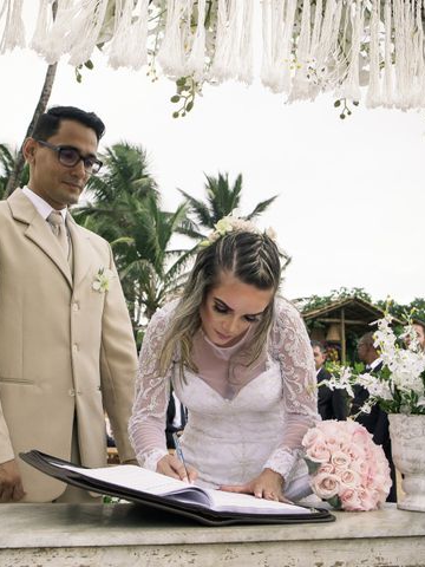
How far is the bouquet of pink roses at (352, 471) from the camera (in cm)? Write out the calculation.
Edges: (346, 420), (347, 511)
True size ≈ 25.0 cm
Apparent size = √((347 - 346)² + (511 - 420)²) = 91 px
Focal length ≈ 700 px
Depth = focal length · true size / apparent size = 700 · 25.0 / 91 = 192.3 cm
